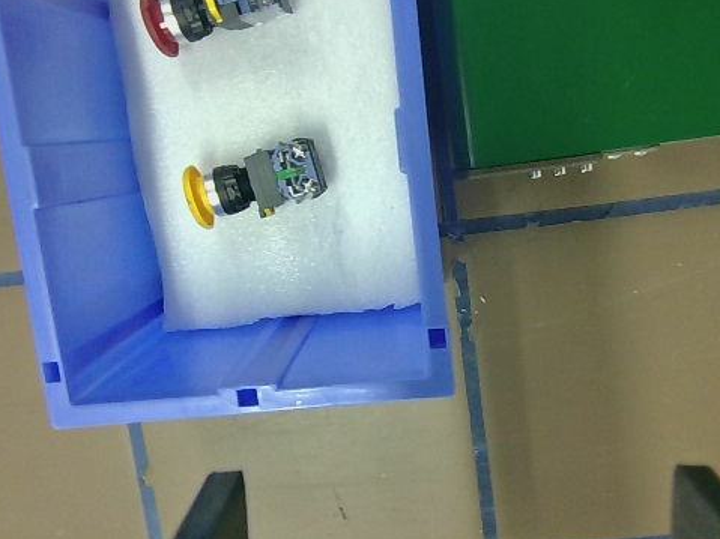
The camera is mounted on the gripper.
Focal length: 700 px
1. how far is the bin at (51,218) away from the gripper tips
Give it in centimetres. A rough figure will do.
27 cm.
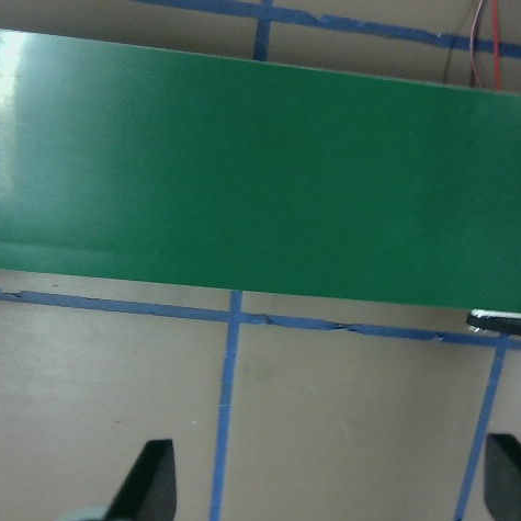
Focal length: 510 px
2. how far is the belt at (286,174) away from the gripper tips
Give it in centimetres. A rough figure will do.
21 cm.
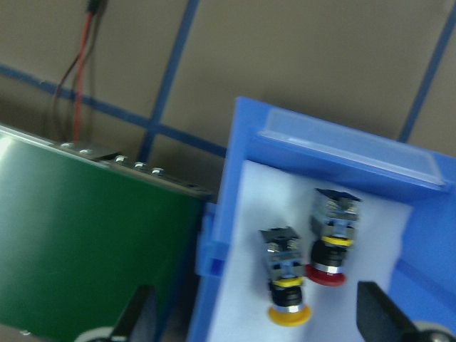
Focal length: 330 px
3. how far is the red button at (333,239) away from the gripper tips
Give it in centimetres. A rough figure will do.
14 cm.
